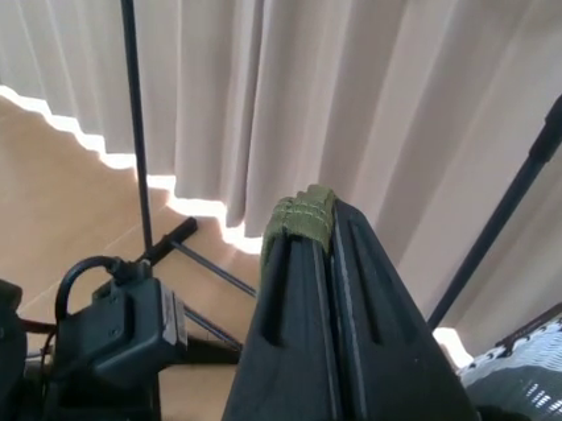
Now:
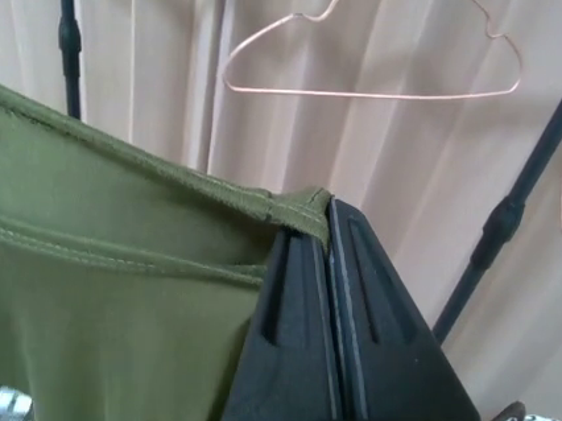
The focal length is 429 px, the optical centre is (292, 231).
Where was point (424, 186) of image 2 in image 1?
[484, 89]
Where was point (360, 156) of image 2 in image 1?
[418, 58]
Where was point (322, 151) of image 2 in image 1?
[378, 53]
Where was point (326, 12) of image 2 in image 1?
out of view
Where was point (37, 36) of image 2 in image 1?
out of view
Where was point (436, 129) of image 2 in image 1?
[501, 25]
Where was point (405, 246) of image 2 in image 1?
[460, 155]
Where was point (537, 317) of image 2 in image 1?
out of view
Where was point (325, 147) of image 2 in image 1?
[381, 49]
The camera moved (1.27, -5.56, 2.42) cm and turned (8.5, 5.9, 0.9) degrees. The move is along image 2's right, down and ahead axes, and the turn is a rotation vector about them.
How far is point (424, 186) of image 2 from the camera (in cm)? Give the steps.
In image 1: (484, 89)
Lens distortion: small
With the camera's turn undone = (484, 89) rotated by (-8.5, -5.9, -0.9) degrees = (426, 158)
Shift in y = 158 - 186 = -28 px
Pixels from centre = 158 - 231 = -73 px
Depth = (focal length * move down - pixels from centre * move ahead) / shift = (429 * (-5.56) - (-73) * 2.42) / (-28) = (-2385.24 - (-176.66)) / (-28) = -2208.58 / (-28) = 78.9 cm
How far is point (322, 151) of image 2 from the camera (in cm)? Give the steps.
In image 1: (378, 53)
Lens distortion: small
With the camera's turn undone = (378, 53) rotated by (-8.5, -5.9, -0.9) degrees = (328, 125)
Shift in y = 125 - 151 = -26 px
Pixels from centre = 125 - 231 = -106 px
Depth = (focal length * move down - pixels from centre * move ahead) / shift = (429 * (-5.56) - (-106) * 2.42) / (-26) = (-2385.24 - (-256.52)) / (-26) = -2128.72 / (-26) = 81.9 cm
